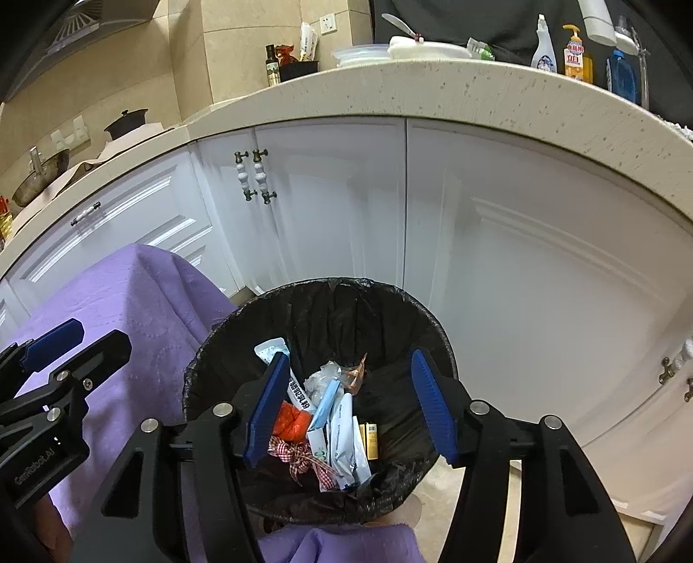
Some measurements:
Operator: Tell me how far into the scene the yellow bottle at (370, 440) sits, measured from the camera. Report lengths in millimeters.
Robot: 302 millimeters.
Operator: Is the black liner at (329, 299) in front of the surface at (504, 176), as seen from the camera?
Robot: No.
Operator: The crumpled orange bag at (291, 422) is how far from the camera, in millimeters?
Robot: 291 millimeters.
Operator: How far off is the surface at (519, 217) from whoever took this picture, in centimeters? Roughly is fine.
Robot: 22 centimeters.
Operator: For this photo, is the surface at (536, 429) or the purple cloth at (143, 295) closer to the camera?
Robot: The surface at (536, 429).
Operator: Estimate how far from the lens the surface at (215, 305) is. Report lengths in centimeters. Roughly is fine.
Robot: 56 centimeters.
